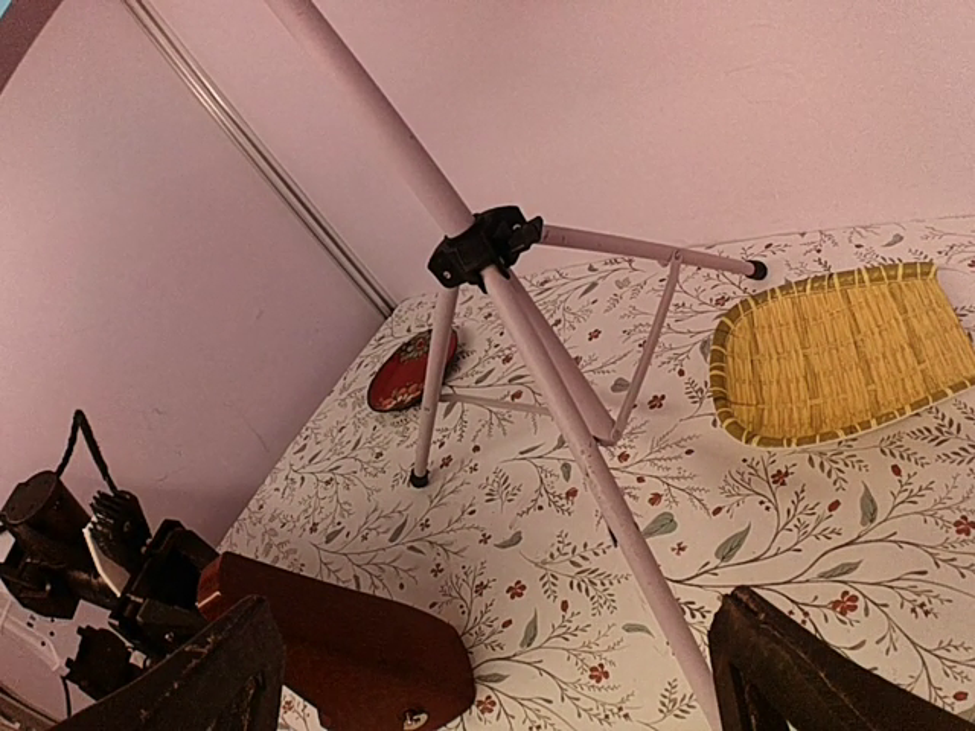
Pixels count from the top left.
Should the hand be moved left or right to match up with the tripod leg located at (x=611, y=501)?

right

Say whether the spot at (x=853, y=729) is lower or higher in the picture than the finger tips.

lower

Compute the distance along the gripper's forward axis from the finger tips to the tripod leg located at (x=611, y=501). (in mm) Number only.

125

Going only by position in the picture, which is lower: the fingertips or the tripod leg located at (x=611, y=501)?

the fingertips

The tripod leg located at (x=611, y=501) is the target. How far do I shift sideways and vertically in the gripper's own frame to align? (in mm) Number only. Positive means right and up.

[58, -75]

